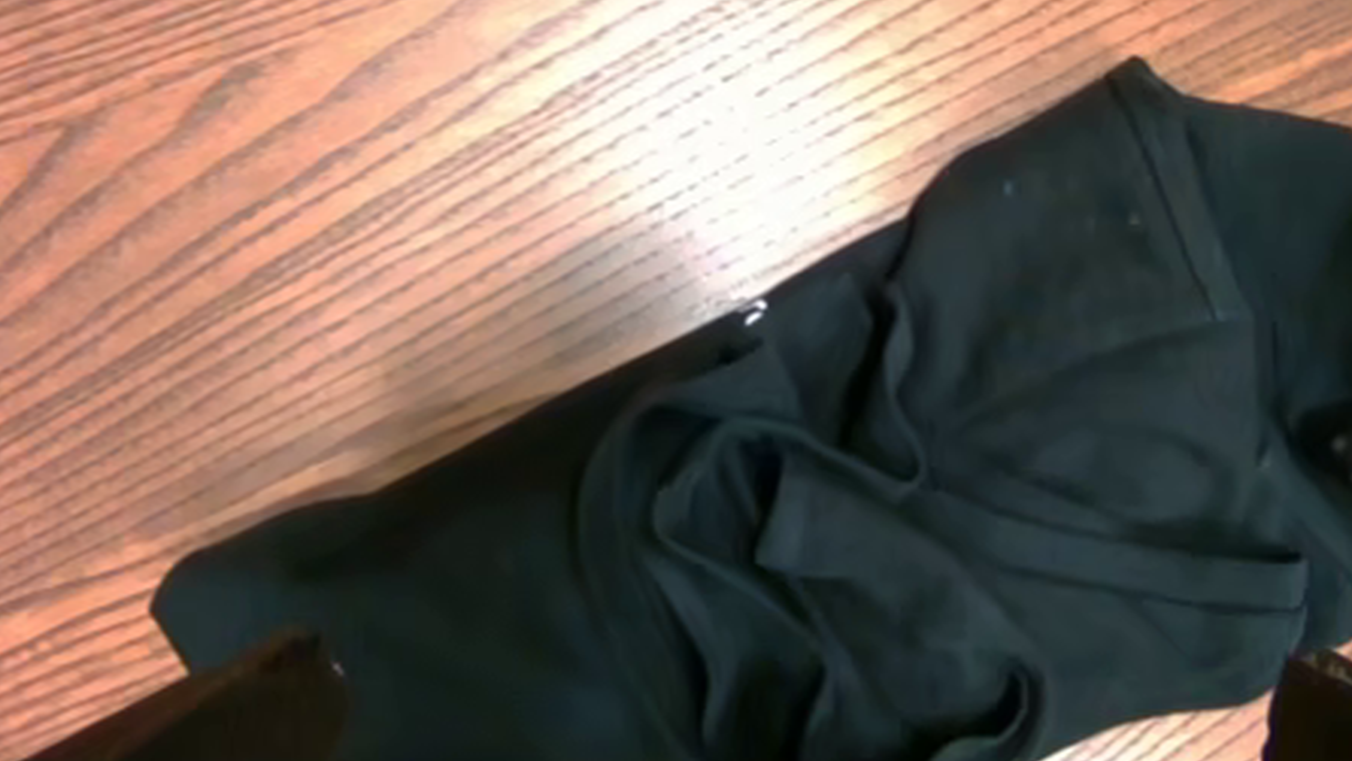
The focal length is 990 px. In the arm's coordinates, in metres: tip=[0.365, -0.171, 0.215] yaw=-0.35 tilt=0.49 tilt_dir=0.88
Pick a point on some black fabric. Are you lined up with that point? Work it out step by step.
Black fabric: at (929, 529)
Going straight down, the gripper lands at: (690, 467)
Gap right in the image: about 0.070 m
Gap up in the image: about -0.021 m
Image right, in the arm's axes = (cos(yaw), sin(yaw)) = (cos(-0.35), sin(-0.35)) = (0.939, -0.343)
Image up, in the arm's axes = (-sin(yaw), cos(yaw)) = (0.343, 0.939)
Move = gap right * image right + gap up * image up = 0.070 * (0.939, -0.343) + (-0.021) * (0.343, 0.939) = (0.059, -0.044) m
New position = tip + move = (0.365, -0.171) + (0.059, -0.044) = (0.424, -0.215) m
Length of the move = sqrt(0.059^2 + (-0.044)^2) = 0.074 m
Lined up (within 0.02 m)? 0.074 >= 0.02, so no
